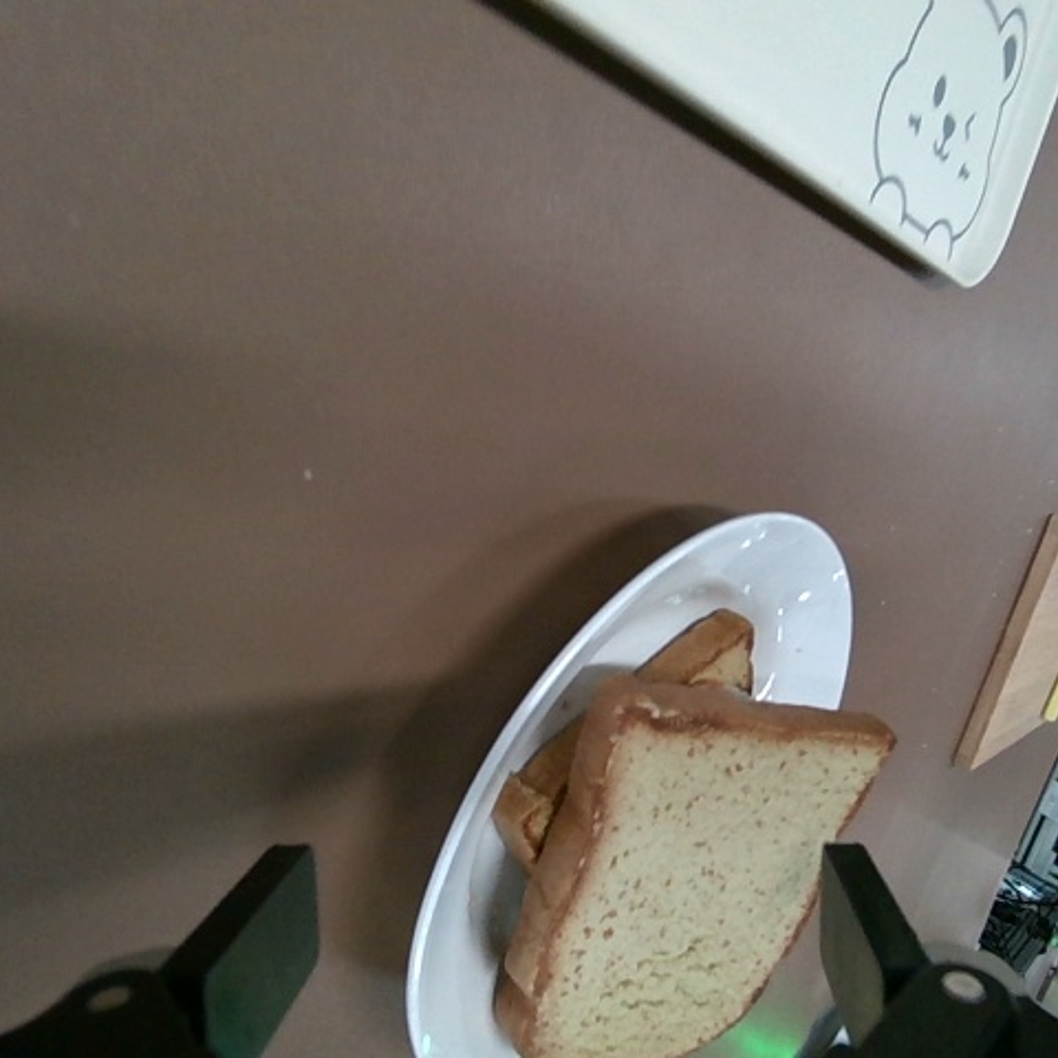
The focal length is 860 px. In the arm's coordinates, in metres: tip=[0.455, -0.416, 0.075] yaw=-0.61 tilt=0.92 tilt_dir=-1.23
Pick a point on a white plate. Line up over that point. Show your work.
White plate: pixel (772, 567)
Where the gripper would land: (350, 680)
Gap right in the picture ≈ 0.146 m
Gap up in the picture ≈ -0.030 m, ignoring height (the point only appears above the landing spot because of the viewpoint)
Picture right, in the arm's axes = (cos(yaw), sin(yaw)) = (cos(-0.61), sin(-0.61)) = (0.820, -0.573)
Picture up, in the arm's axes = (-sin(yaw), cos(yaw)) = (0.573, 0.820)
Move = gap right × picture right + gap up × picture up = 0.146 × (0.820, -0.573) + (-0.030) × (0.573, 0.820) = (0.103, -0.108) m
New position = tip + move = (0.455, -0.416) + (0.103, -0.108) = (0.558, -0.524) m
Distance to move = √(0.103² + (-0.108)²) = 0.149 m
Lined up before the move (within 0.02 m)? 0.149 ≥ 0.02, so no
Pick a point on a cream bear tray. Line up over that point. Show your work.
Cream bear tray: pixel (909, 109)
Where the gripper would land: (350, 680)
Gap right in the picture ≈ 0.252 m
Gap up in the picture ≈ 0.105 m
Picture right, in the arm's axes = (cos(yaw), sin(yaw)) = (cos(-0.61), sin(-0.61)) = (0.820, -0.573)
Picture up, in the arm's axes = (-sin(yaw), cos(yaw)) = (0.573, 0.820)
Move = gap right × picture right + gap up × picture up = 0.252 × (0.820, -0.573) + 0.105 × (0.573, 0.820) = (0.267, -0.058) m
New position = tip + move = (0.455, -0.416) + (0.267, -0.058) = (0.722, -0.474) m
Distance to move = √(0.267² + (-0.058)²) = 0.273 m
Lined up before the move (within 0.02 m)? 0.273 ≥ 0.02, so no
